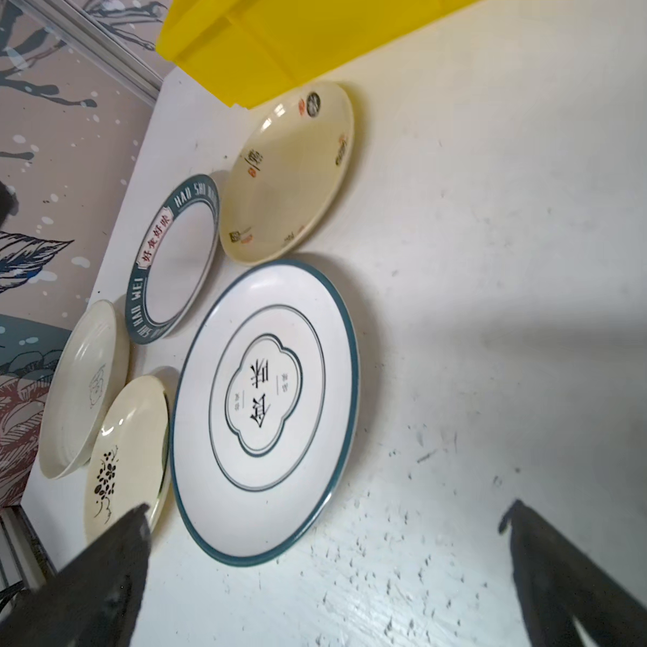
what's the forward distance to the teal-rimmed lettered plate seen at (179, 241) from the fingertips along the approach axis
34.1 cm

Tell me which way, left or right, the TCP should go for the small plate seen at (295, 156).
left

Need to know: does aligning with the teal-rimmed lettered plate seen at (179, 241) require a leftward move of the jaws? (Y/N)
Y

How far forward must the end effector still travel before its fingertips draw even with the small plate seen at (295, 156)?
27.9 cm

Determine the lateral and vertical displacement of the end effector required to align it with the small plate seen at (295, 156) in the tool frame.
2.7 cm left / 6.3 cm up

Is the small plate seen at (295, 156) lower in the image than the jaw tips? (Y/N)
N

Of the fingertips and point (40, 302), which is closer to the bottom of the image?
the fingertips

